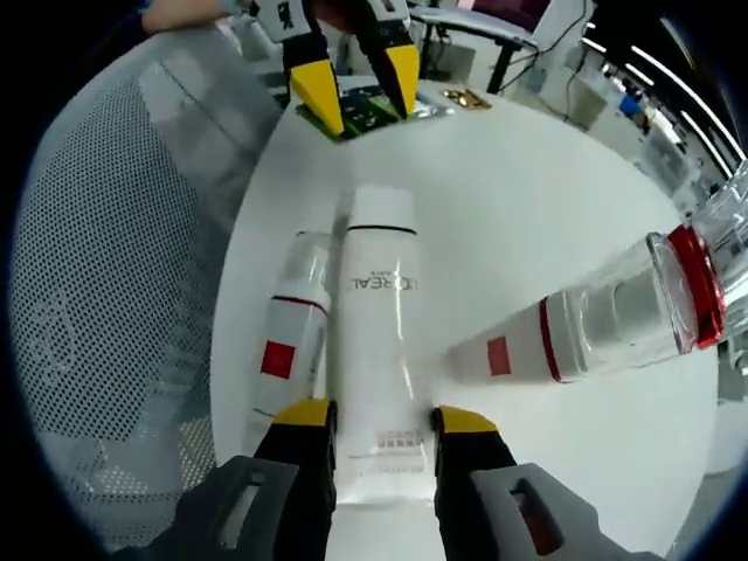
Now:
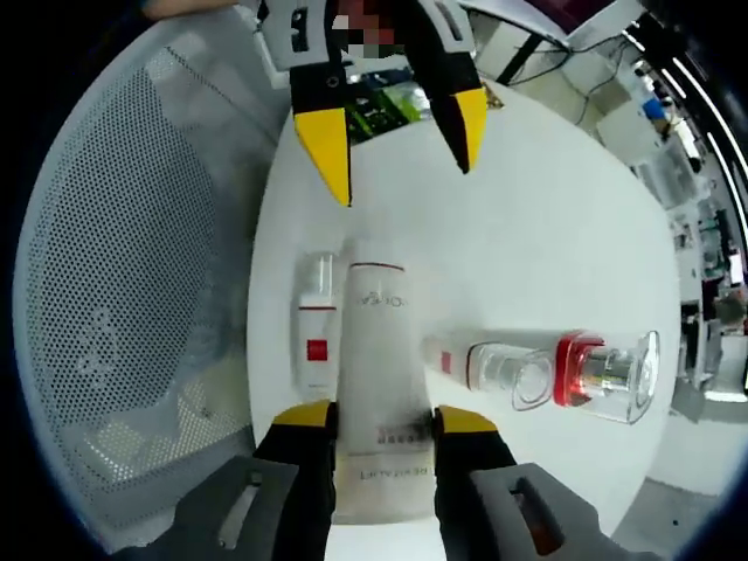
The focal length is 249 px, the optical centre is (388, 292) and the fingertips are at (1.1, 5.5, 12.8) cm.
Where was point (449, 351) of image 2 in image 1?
[501, 334]
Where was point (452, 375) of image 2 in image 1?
[514, 375]
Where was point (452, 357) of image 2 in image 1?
[510, 343]
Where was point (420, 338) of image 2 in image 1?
[443, 348]
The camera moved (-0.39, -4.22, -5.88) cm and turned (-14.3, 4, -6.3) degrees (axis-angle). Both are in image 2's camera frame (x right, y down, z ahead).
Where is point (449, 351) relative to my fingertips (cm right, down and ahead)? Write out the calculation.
Same point in image 1: (501, 334)
Lens distortion: small
Corrected for the turn = (501, 334) rotated by (14.3, -4, 6.3) degrees = (477, 282)
Shift in y = 282 - 351 = -69 px
Pixels from centre = 282 - 292 = -10 px
Depth = (focal length * move down - pixels from centre * move ahead) / shift = (249 * (-4.22) - (-10) * (-5.88)) / (-69) = (-1050.78 - 58.8) / (-69) = -1109.58 / (-69) = 16.1 cm
Right of the camera ≈ 4.1 cm
Down from the camera ≈ 4.0 cm
Offset = (right, down, depth) - fingertips = (4.1, 4.0, 16.1) - (1.1, 5.5, 12.8) = (3.0, -1.5, 3.3) cm
Is that point where the fingertips would close? no
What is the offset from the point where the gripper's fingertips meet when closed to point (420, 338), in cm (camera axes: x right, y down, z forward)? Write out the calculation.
Same point in image 1: (443, 348)
Lens distortion: small
Corrected for the turn = (443, 348) rotated by (14.3, -4, 6.3) degrees = (421, 289)
Shift in y = 289 - 338 = -49 px
Pixels from centre = 289 - 292 = -3 px
Depth = (focal length * move down - pixels from centre * move ahead) / shift = (249 * (-4.22) - (-3) * (-5.88)) / (-49) = (-1050.78 - 17.64) / (-49) = -1068.42 / (-49) = 21.8 cm
Right of the camera = (x - centre x) * depth / focal length = (420 - 388) * 21.8 / 249 = 2.8 cm
Down from the camera = (y - centre y) * depth / focal length = (338 - 292) * 21.8 / 249 = 4.0 cm
Offset = (right, down, depth) - fingertips = (2.8, 4.0, 21.8) - (1.1, 5.5, 12.8) = (1.7, -1.5, 9.0) cm
Is that point where the fingertips would close? no
